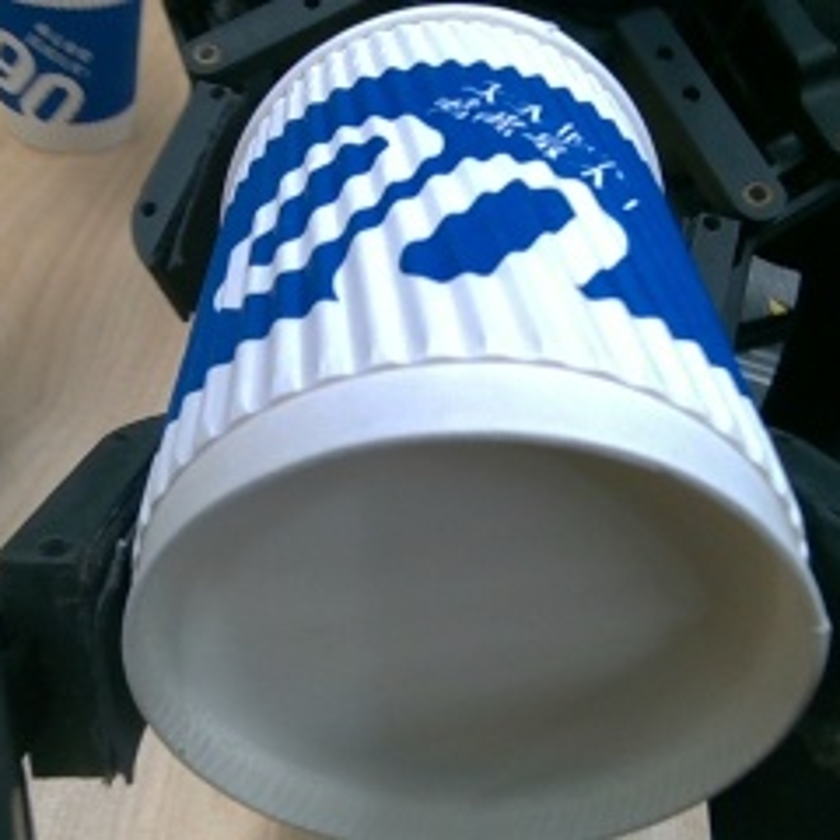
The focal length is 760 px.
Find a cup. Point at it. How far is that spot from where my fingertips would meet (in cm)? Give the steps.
Where the fingertips would meet: pixel (426, 470), depth ≈ 11.4 cm
Cup: pixel (477, 624), depth ≈ 6.8 cm
Ahead = object depth − fingertip depth = 6.8 − 11.4 = -4.6 cm
Right of the fingertips ≈ 0.1 cm
Down from the fingertips ≈ 1.1 cm
Straight-line distance = √(ahead² + right² + down²) = √((-4.6)² + 0.1² + 1.1²) = 4.7 cm
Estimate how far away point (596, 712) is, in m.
0.074
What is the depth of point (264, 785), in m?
0.078
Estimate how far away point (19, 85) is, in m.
0.317
